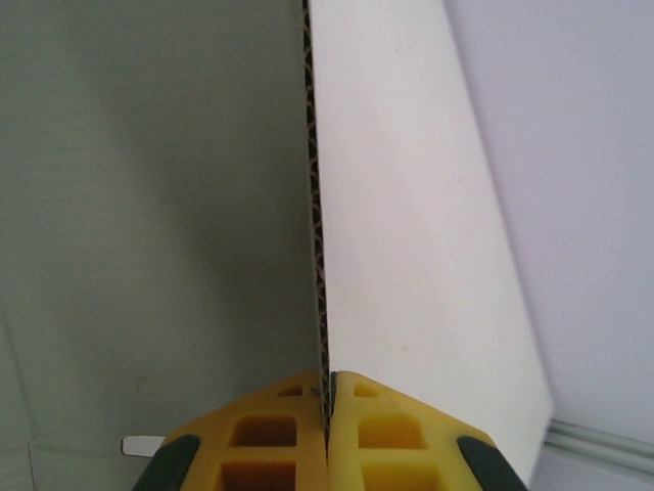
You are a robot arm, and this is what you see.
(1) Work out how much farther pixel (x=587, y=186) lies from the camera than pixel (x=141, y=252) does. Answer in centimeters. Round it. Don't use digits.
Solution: Twenty-five centimetres
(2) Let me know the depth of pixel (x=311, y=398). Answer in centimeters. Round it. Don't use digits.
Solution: Eight centimetres
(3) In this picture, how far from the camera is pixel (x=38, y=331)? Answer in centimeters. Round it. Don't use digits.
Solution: Fourteen centimetres
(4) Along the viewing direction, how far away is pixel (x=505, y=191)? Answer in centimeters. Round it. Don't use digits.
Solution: Forty-six centimetres
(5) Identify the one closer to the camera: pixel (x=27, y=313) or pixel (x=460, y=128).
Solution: Pixel (x=27, y=313)
